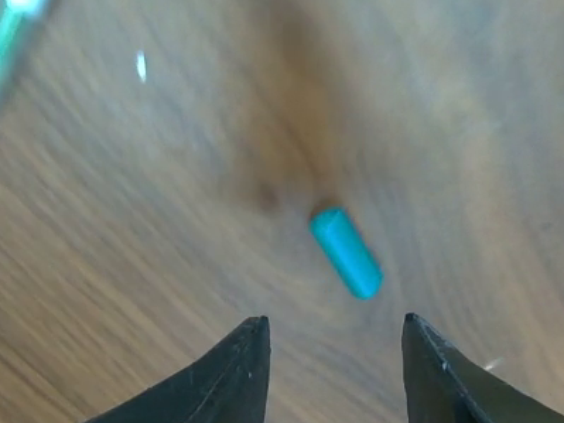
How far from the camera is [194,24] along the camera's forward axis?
16.0 cm

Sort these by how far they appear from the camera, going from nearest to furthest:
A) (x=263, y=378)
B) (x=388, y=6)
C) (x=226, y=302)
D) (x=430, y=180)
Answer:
(x=263, y=378) < (x=388, y=6) < (x=430, y=180) < (x=226, y=302)

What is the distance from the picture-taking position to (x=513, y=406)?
0.077 meters

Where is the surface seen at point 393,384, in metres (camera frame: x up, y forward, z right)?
(-0.068, 0.212, 0.044)

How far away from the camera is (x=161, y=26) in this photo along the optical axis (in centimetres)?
16.0

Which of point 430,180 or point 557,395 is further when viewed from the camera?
point 557,395

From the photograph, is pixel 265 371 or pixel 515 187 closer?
pixel 265 371

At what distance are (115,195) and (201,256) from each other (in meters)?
0.033

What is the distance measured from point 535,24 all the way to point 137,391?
18.6 cm

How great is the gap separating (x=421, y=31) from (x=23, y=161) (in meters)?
0.124

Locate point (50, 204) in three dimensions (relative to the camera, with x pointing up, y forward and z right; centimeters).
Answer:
(0.2, 18.3, -7.2)

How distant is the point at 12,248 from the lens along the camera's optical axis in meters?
0.190

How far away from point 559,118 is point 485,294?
6.7 cm

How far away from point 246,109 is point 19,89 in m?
0.064

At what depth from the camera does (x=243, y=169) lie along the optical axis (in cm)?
17.7

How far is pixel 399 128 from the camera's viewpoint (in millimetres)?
170

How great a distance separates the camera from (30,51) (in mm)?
164

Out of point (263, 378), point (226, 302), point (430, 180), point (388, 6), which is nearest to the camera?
point (263, 378)

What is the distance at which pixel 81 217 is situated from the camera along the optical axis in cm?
18.5

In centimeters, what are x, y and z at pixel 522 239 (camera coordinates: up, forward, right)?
(-1.0, 18.5, 8.3)

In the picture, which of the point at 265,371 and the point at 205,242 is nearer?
the point at 265,371

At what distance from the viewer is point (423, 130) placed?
0.560 ft

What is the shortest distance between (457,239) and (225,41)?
0.097 m
